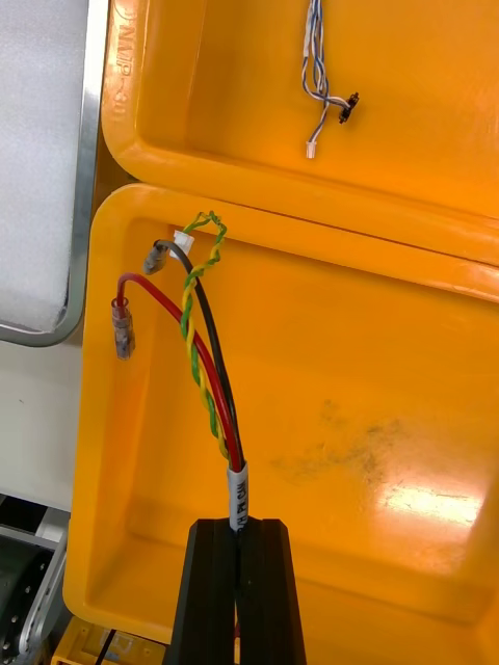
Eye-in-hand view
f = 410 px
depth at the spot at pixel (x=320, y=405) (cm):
28.1
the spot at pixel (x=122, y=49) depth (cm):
16.4
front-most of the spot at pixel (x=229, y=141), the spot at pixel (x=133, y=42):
spot at pixel (x=133, y=42)
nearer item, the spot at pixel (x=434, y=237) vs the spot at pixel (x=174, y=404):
spot at pixel (x=434, y=237)
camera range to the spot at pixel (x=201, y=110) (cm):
22.7
